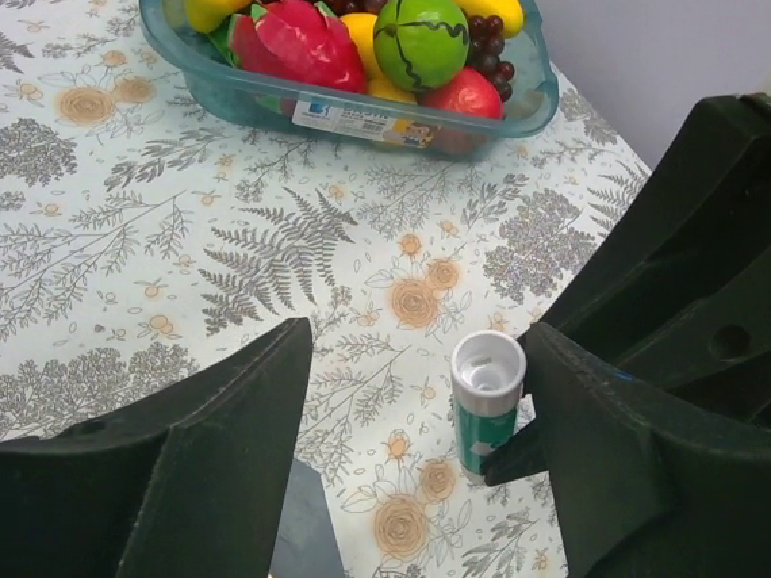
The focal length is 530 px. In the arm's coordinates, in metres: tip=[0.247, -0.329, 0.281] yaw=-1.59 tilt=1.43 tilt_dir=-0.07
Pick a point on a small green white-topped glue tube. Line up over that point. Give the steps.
Small green white-topped glue tube: at (488, 362)
Spot straight below the gripper: (285, 479)
Gap right in the picture ≈ 0.020 m
Gap up in the picture ≈ -0.008 m, ignoring height (the point only appears above the landing spot because of the viewpoint)
Picture right, in the arm's axes = (cos(yaw), sin(yaw)) = (cos(-1.59), sin(-1.59)) = (-0.019, -1.000)
Picture up, in the arm's axes = (-sin(yaw), cos(yaw)) = (1.000, -0.019)
Move = gap right * picture right + gap up * picture up = 0.020 * (-0.019, -1.000) + (-0.008) * (1.000, -0.019) = (-0.008, -0.020) m
Goal = tip + move = (0.247, -0.329) + (-0.008, -0.020) = (0.239, -0.349) m
Distance to move = sqrt((-0.008)^2 + (-0.020)^2) = 0.022 m
Lined up already (within 0.02 m)? 0.022 >= 0.02, so no
